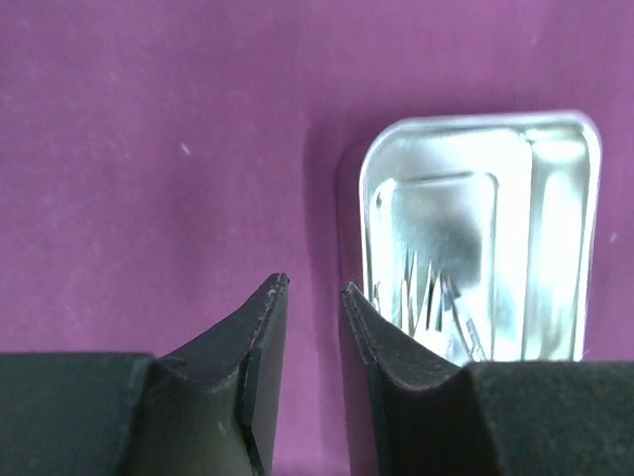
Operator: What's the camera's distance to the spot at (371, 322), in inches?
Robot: Roughly 4.0 inches.
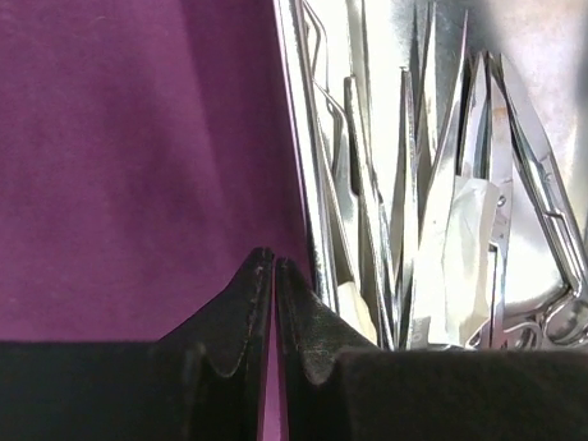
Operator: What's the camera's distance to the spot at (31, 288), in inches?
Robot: Roughly 5.5 inches.
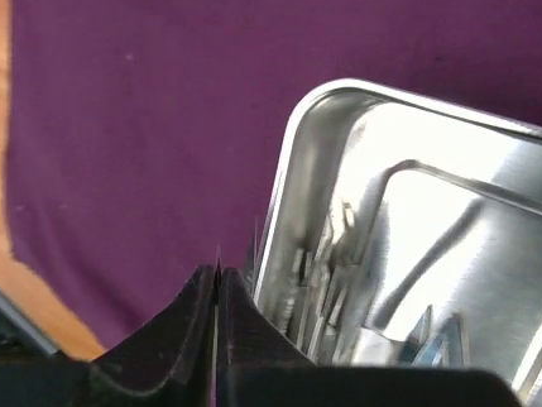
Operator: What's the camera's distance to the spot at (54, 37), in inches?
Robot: Roughly 15.3 inches.
